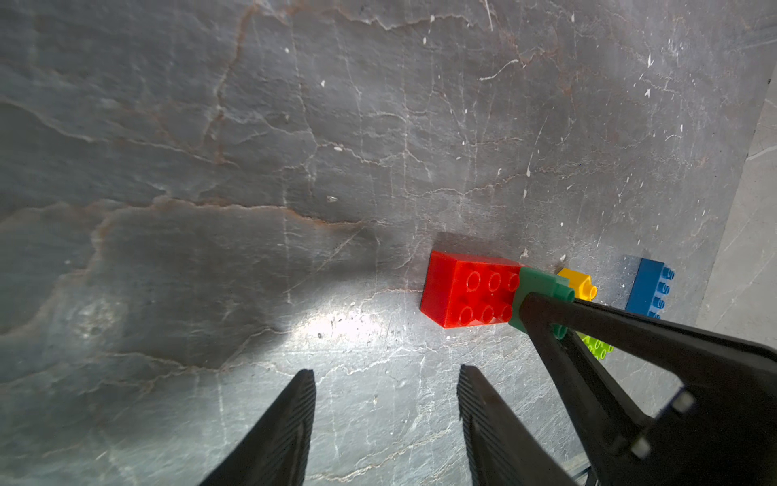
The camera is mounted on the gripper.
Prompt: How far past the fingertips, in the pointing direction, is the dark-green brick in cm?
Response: 5.4 centimeters.

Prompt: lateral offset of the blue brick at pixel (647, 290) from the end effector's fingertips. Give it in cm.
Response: 28.6 centimeters right.

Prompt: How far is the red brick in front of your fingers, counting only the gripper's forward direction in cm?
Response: 4.6 centimeters.

